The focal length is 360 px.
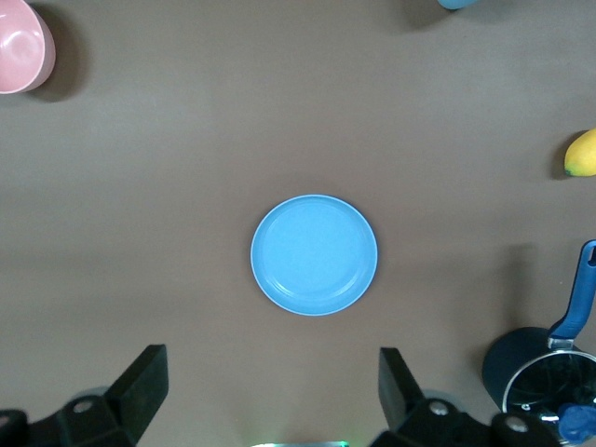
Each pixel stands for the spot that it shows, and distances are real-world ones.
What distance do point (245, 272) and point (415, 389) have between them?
1.625ft

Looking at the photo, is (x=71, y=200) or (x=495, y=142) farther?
(x=71, y=200)

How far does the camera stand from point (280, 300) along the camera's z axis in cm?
58.6

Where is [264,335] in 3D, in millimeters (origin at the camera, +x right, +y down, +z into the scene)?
(-62, 190, 617)

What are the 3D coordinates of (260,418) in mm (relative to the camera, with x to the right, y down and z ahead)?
(-73, 353, 653)

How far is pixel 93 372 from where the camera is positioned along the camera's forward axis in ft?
2.103

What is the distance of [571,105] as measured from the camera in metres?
0.528

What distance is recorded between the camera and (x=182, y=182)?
1.858 ft

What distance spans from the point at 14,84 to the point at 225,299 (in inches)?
17.85

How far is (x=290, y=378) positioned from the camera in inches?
24.94

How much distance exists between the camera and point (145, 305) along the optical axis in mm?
611

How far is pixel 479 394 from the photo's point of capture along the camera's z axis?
63.2cm

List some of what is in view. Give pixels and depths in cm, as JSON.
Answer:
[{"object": "blue plate", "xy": [314, 254], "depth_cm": 57.7}]

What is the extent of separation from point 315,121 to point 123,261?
38.7 centimetres

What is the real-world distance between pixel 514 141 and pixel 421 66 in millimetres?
181

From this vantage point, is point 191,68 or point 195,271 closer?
point 191,68

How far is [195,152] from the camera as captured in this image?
0.556 m

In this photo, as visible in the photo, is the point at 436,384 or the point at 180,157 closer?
the point at 180,157
